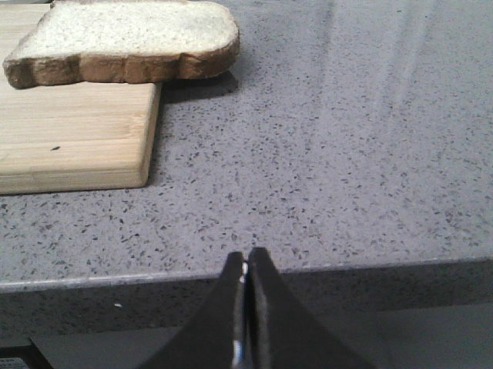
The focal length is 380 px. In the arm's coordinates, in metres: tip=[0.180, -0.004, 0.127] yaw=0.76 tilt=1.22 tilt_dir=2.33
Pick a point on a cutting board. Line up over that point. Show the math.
Cutting board: at (79, 136)
Spot straight below the gripper: (255, 325)
Error right in the image: about -0.086 m
Error up in the image: about 0.093 m
Image right, in the arm's axes = (cos(yaw), sin(yaw)) = (cos(0.76), sin(0.76)) = (0.725, 0.689)
Image up, in the arm's axes = (-sin(yaw), cos(yaw)) = (-0.689, 0.725)
Move = error right * image right + error up * image up = -0.086 * (0.725, 0.689) + 0.093 * (-0.689, 0.725) = (-0.126, 0.008) m
Goal = tip + move = (0.180, -0.004) + (-0.126, 0.008) = (0.054, 0.004) m
Distance to move = sqrt((-0.126)^2 + 0.008^2) = 0.126 m
Already lined up (within 0.02 m)? 0.126 >= 0.02, so no
